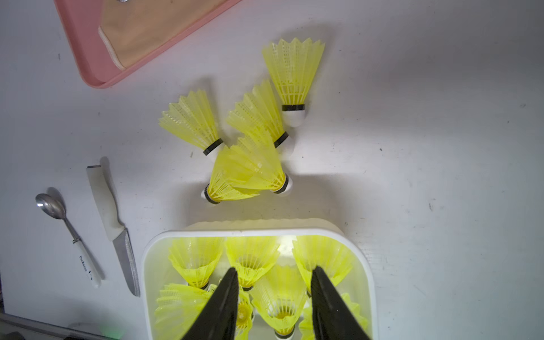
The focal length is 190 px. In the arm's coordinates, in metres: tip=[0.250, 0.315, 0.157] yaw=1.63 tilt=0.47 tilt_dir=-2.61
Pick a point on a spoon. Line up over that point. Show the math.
Spoon: pixel (52, 207)
Where the gripper would land: (297, 207)
Gap right in the picture ≈ -0.397 m
Gap up in the picture ≈ -0.020 m
Picture right, in the arm's axes = (cos(yaw), sin(yaw)) = (cos(1.63), sin(1.63)) = (-0.059, 0.998)
Picture up, in the arm's axes = (-sin(yaw), cos(yaw)) = (-0.998, -0.059)
Move = gap right * picture right + gap up * picture up = -0.397 * (-0.059, 0.998) + (-0.020) * (-0.998, -0.059) = (0.043, -0.395) m
Goal = tip + move = (0.250, 0.315) + (0.043, -0.395) = (0.293, -0.080) m
Length of the move = sqrt(0.043^2 + (-0.395)^2) = 0.397 m
Lined up before moving (within 0.02 m)? 0.397 >= 0.02, so no
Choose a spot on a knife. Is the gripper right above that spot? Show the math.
Knife: pixel (113, 217)
Where the gripper would land: (297, 207)
Gap right in the picture ≈ -0.278 m
Gap up in the picture ≈ -0.030 m
Picture right, in the arm's axes = (cos(yaw), sin(yaw)) = (cos(1.63), sin(1.63)) = (-0.059, 0.998)
Picture up, in the arm's axes = (-sin(yaw), cos(yaw)) = (-0.998, -0.059)
Move = gap right * picture right + gap up * picture up = -0.278 * (-0.059, 0.998) + (-0.030) * (-0.998, -0.059) = (0.046, -0.276) m
Goal = tip + move = (0.250, 0.315) + (0.046, -0.276) = (0.296, 0.039) m
Length of the move = sqrt(0.046^2 + (-0.276)^2) = 0.280 m
Lined up (within 0.02 m)? 0.280 >= 0.02, so no
